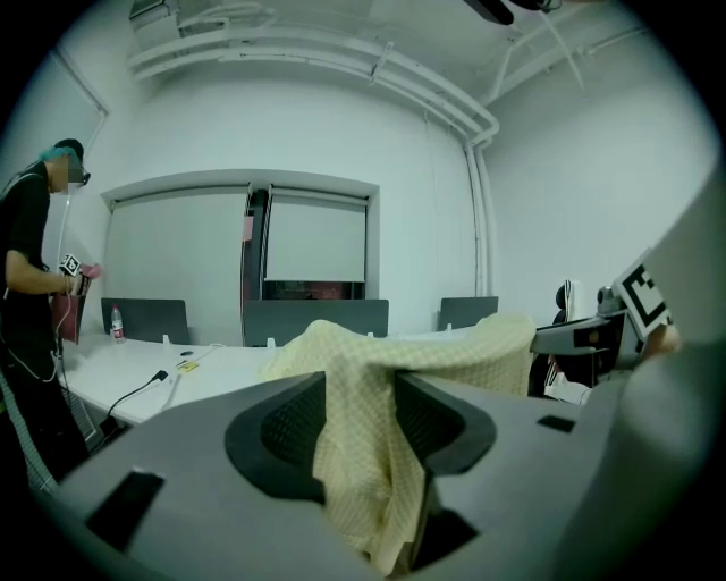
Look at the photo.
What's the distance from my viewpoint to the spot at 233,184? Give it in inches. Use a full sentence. The z-distance from the camera to the spot at 233,184 is 33.7 inches.
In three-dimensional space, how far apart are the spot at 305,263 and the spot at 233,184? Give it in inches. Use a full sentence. A string stretched from the spot at 305,263 to the spot at 233,184 would measure 28.9 inches.
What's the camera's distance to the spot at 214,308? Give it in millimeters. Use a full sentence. From where the picture was taken, the spot at 214,308 is about 853 millimeters away.
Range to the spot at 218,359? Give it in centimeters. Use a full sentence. Relative to the camera, the spot at 218,359 sits at a depth of 59.9 centimeters.
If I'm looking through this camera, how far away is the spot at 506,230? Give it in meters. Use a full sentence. Along the camera's viewing axis, the spot at 506,230 is 1.344 meters out.
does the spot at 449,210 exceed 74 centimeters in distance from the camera yep
